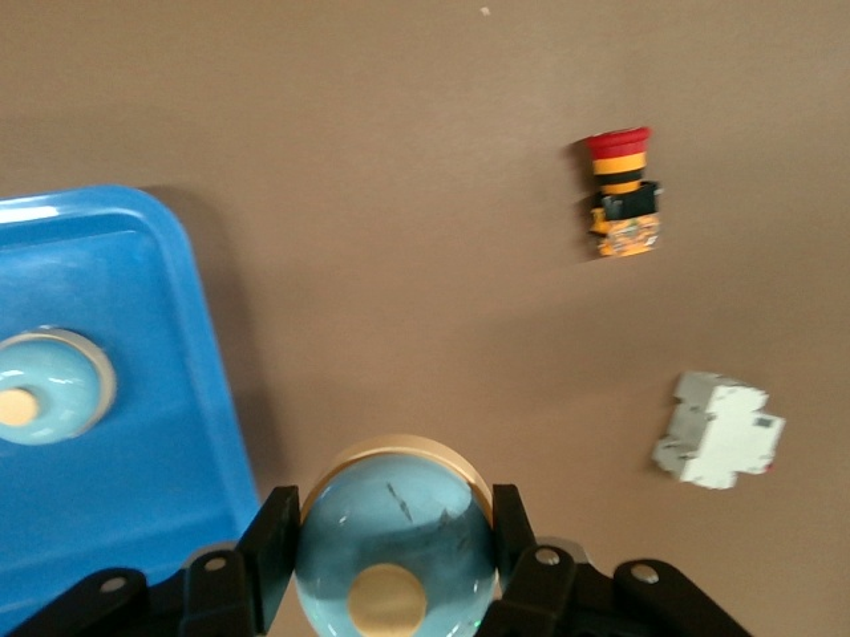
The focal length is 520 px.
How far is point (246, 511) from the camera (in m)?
0.309
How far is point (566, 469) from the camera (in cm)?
38.5
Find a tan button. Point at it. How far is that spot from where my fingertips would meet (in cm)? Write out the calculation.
Where the fingertips would meet: at (393, 507), depth ~ 16.4 cm
Tan button: at (388, 603), depth ~ 12.6 cm
Ahead = object depth - fingertip depth = 12.6 - 16.4 = -3.8 cm
Right of the fingertips ~ 0.1 cm
Down from the fingertips ~ 1.0 cm
Distance = sqrt(ahead**2 + right**2 + down**2) = sqrt((-3.8)**2 + 0.1**2 + 1.0**2) = 3.9 cm
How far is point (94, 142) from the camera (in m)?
0.281
